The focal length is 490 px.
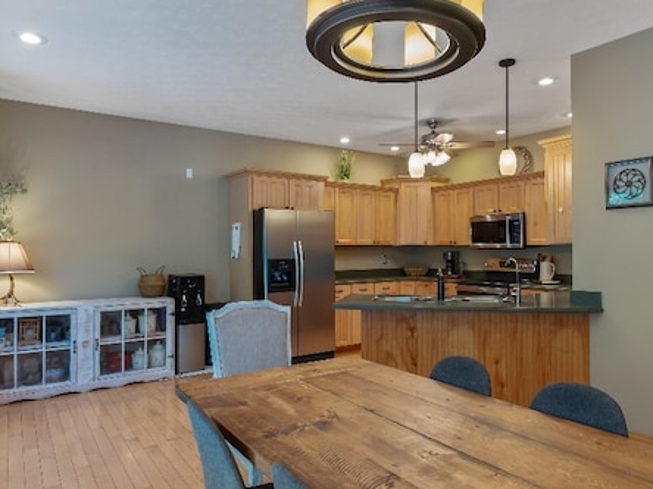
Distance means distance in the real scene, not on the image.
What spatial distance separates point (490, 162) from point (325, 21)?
5.08 meters

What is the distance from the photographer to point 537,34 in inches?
119

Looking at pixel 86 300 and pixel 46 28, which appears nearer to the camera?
pixel 46 28

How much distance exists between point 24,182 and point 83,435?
2476mm

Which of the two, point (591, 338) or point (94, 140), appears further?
point (94, 140)

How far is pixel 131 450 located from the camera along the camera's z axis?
3.21 metres

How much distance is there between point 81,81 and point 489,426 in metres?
3.99

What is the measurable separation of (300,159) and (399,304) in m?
3.39

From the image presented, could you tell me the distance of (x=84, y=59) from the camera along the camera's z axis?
355cm

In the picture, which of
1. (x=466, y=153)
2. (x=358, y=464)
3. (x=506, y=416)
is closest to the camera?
(x=358, y=464)

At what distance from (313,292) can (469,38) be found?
4081mm

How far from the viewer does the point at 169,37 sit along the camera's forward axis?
3.17m

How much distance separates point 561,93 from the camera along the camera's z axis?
4.16 m

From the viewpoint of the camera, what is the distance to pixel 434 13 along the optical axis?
1.48 m

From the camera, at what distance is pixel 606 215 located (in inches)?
123

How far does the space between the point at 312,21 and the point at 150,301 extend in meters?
3.77

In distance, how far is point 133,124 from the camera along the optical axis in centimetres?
518

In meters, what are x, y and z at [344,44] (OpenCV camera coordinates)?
(0.07, -0.78, 1.90)

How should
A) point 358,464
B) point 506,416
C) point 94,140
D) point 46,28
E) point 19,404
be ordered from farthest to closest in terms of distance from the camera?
point 94,140 > point 19,404 > point 46,28 > point 506,416 > point 358,464

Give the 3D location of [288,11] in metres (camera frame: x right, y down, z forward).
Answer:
(-0.21, -1.34, 2.83)

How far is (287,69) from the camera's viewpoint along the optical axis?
373 centimetres

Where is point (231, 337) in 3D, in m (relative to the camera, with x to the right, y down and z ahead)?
(-0.52, 0.51, 2.71)

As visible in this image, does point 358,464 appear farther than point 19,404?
No
